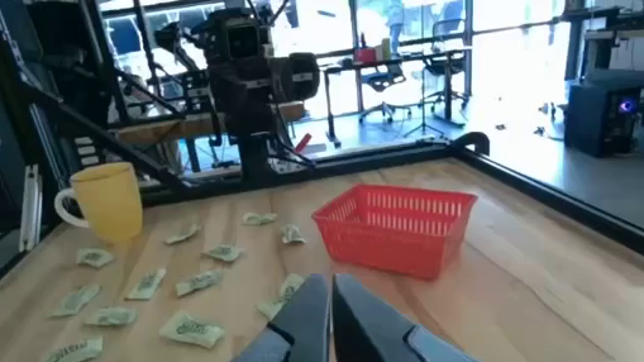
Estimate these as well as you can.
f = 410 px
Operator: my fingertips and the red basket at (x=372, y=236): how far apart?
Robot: 31.2 centimetres
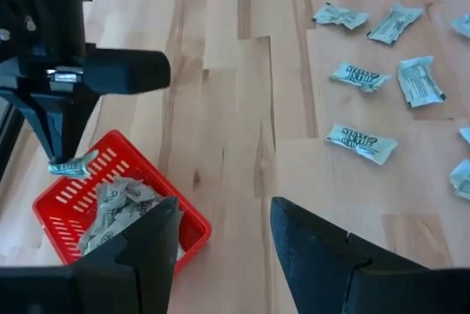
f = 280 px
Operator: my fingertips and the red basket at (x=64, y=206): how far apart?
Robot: 24.2 centimetres
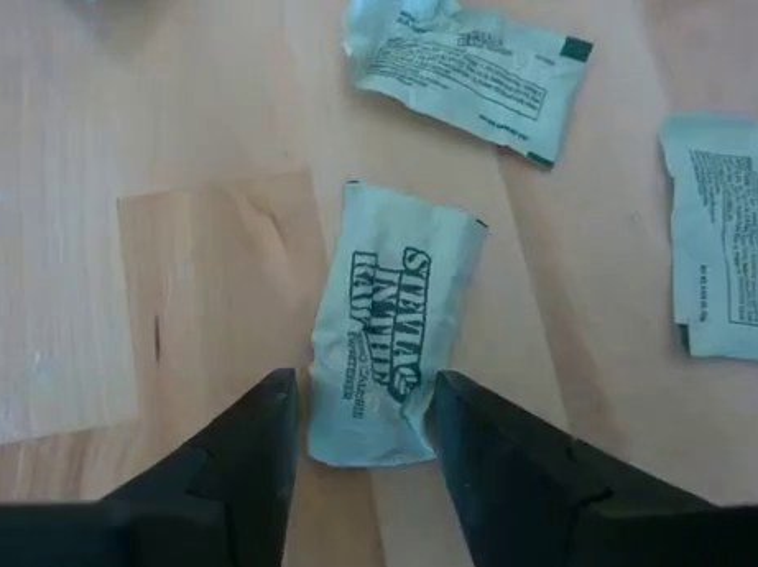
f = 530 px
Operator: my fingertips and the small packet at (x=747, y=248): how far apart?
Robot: 9.3 centimetres
